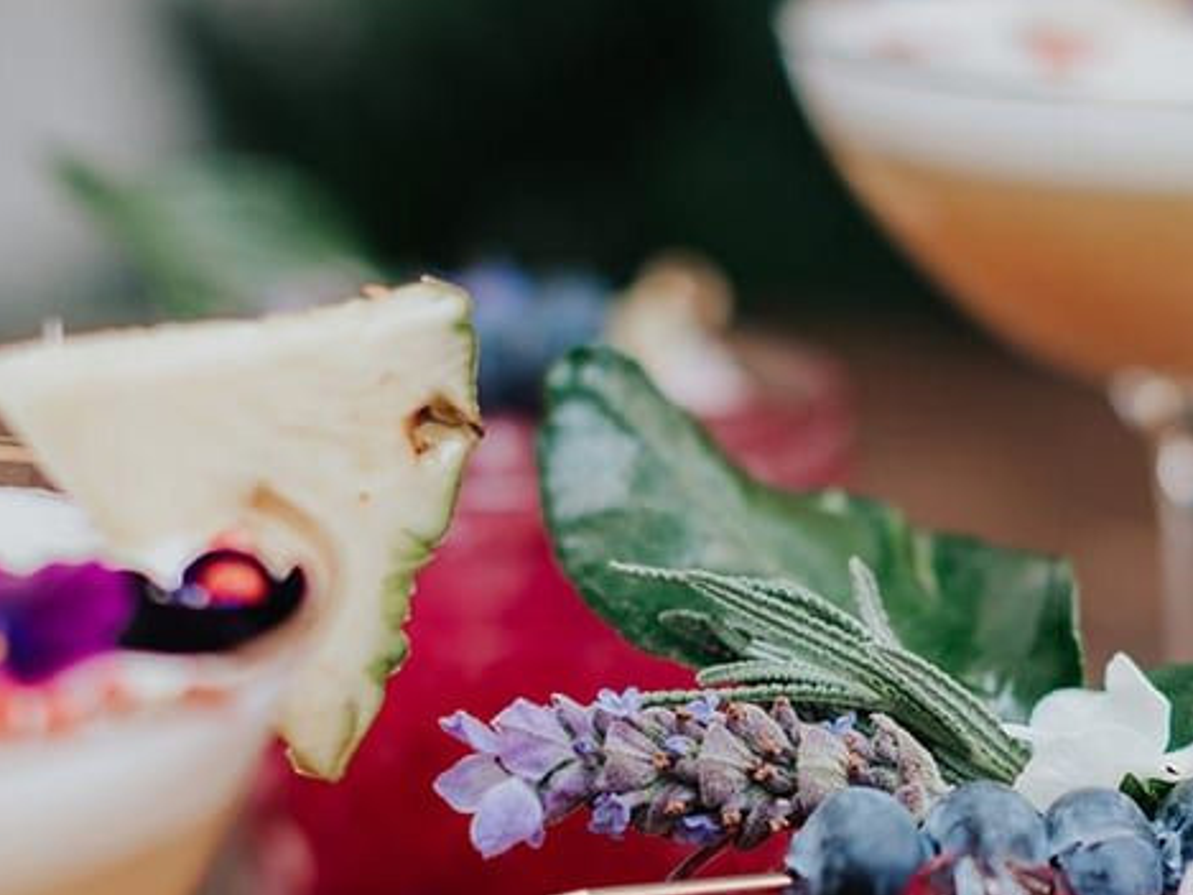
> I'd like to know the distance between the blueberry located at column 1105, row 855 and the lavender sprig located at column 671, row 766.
~41mm.
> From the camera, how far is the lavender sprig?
~458mm.
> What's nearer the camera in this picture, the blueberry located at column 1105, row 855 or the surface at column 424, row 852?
The blueberry located at column 1105, row 855.
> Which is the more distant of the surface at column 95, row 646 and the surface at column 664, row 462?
The surface at column 664, row 462.
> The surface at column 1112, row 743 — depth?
~470mm.
